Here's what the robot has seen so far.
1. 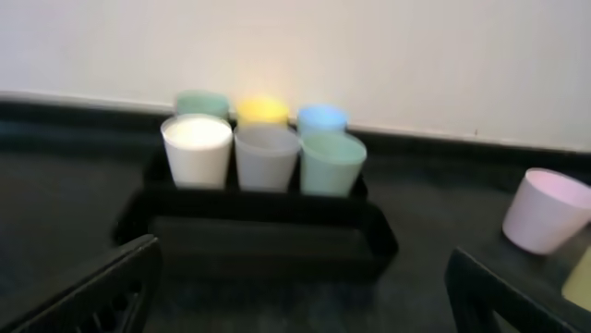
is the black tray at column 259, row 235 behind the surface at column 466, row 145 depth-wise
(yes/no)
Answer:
No.
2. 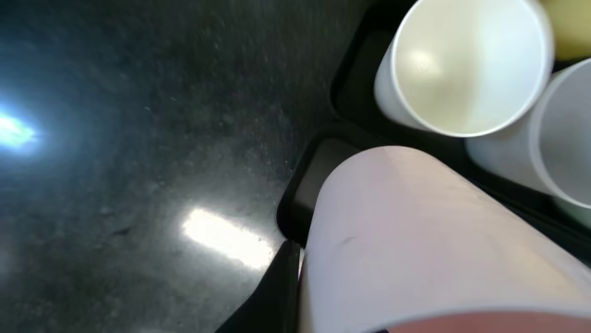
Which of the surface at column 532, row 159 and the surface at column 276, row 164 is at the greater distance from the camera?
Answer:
The surface at column 276, row 164.
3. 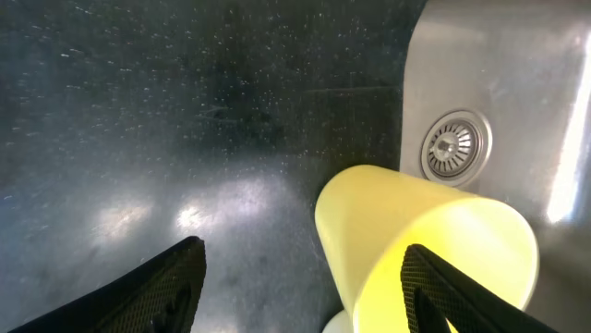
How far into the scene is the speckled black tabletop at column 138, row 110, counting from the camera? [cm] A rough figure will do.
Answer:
14 centimeters.
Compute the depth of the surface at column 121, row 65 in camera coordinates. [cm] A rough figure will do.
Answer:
13 centimeters.
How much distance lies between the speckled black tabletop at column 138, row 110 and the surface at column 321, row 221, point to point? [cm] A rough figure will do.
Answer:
11 centimeters.
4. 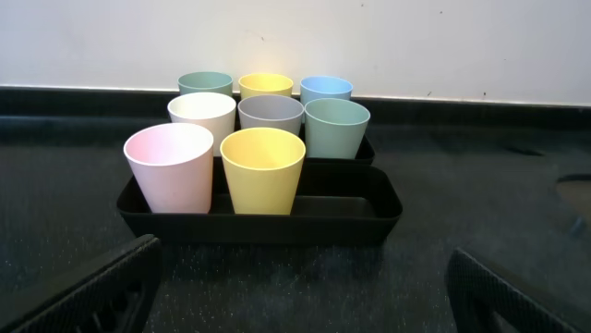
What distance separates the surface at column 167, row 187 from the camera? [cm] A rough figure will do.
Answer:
25 centimeters.
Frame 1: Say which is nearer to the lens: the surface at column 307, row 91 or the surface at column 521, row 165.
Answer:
The surface at column 307, row 91.
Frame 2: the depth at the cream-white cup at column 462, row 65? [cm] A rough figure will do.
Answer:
16 centimeters.
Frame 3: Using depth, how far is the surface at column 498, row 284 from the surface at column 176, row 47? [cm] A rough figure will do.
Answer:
17 centimeters.
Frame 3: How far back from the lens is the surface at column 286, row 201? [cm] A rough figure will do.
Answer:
17 centimeters.
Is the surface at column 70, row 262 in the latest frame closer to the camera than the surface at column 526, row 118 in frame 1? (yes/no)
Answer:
Yes.
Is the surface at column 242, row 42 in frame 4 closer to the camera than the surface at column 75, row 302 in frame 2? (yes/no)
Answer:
No.
